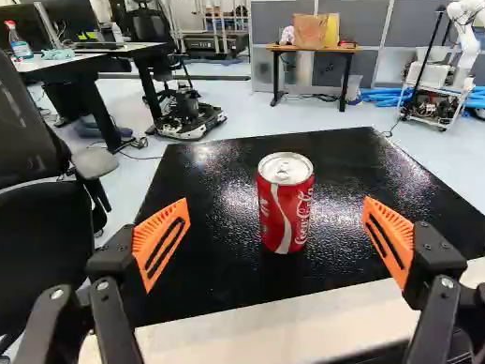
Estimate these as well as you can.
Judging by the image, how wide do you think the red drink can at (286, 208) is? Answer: 50 mm
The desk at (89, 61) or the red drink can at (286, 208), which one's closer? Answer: the red drink can
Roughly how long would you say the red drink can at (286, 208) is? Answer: 111 mm
